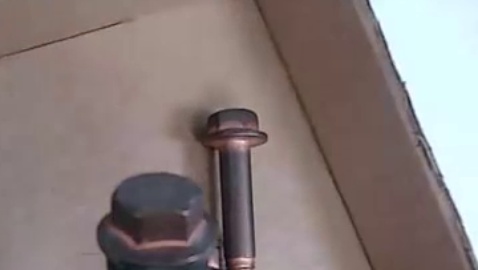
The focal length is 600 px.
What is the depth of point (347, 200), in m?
0.216
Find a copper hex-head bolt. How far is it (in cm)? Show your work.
Pixel: (233, 132)
Edge pixels: (226, 264), (236, 110)
Size in pixels = √((236 - 226)² + (264 - 110)²) = 154 px
Actual size ≈ 4.9 cm
Depth = focal length · actual size / size in pixels = 600 · 4.9 / 154 = 19.1 cm
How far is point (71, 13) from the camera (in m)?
0.170
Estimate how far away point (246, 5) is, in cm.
21.7
